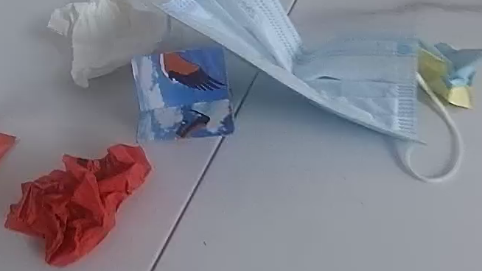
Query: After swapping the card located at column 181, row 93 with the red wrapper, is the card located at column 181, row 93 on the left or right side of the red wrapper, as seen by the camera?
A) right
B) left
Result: B
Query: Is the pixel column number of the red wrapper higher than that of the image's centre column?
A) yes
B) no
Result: B
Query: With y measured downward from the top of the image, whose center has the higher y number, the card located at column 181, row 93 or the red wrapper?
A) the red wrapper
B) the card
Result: A
